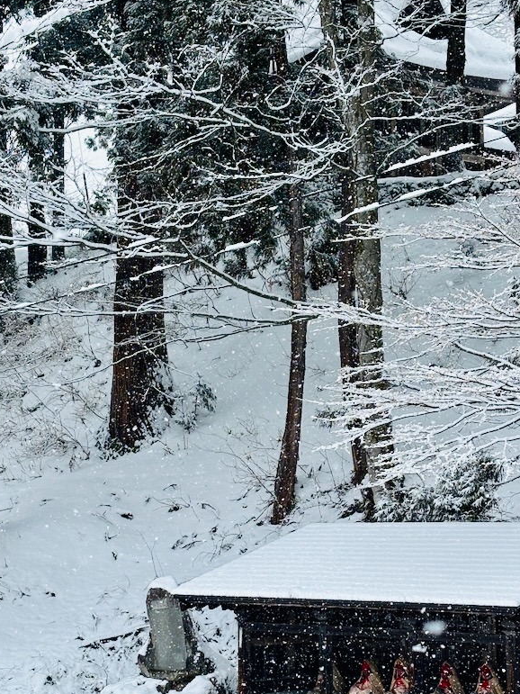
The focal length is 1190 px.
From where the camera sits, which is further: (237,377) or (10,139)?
(237,377)

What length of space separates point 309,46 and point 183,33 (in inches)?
291

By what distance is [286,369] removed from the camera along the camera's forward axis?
23946 millimetres

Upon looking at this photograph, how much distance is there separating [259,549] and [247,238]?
25.1ft

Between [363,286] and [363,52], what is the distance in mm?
3119

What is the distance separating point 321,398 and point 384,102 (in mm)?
5834

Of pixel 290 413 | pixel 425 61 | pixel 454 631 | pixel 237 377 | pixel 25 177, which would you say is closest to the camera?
pixel 454 631

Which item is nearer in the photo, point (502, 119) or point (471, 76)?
point (502, 119)

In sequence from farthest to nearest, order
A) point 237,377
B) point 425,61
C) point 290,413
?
1. point 425,61
2. point 237,377
3. point 290,413

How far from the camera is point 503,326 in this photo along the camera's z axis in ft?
41.6

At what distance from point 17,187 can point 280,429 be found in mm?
8873

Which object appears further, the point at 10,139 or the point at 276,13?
the point at 10,139

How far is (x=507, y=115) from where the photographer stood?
58.2ft

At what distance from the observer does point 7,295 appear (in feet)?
57.9

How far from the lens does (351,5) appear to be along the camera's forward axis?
18986 mm

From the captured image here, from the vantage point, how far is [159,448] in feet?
72.4

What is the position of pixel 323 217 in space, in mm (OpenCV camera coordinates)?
(1080, -2206, 20550)

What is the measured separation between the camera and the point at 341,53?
1639 cm

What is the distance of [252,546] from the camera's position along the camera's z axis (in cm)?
1822

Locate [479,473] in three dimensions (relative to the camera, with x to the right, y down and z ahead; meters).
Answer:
(2.79, 1.60, 15.20)

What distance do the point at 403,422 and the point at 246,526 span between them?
3.53 meters

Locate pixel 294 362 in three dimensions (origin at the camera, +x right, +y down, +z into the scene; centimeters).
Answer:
(54, 24, 1876)

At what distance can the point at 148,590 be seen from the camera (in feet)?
46.2
